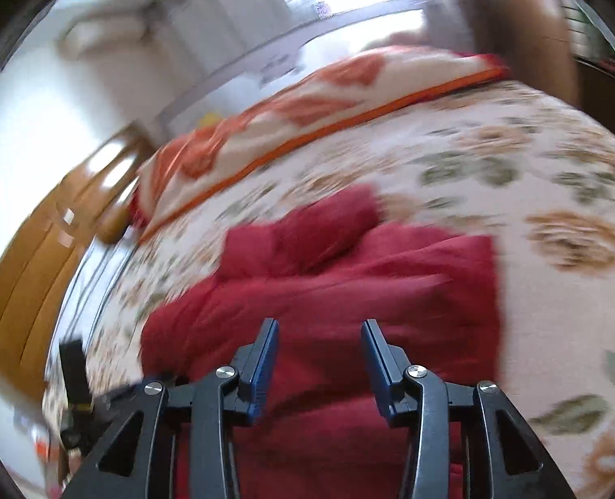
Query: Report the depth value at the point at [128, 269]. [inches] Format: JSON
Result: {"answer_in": 28.5}
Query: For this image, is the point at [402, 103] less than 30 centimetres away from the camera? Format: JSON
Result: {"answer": false}
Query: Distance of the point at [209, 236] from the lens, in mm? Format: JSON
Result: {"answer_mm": 547}
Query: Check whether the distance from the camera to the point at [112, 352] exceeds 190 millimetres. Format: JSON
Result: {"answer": true}
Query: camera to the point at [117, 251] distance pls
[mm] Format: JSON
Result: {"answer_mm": 782}
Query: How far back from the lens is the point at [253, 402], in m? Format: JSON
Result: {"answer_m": 0.067}
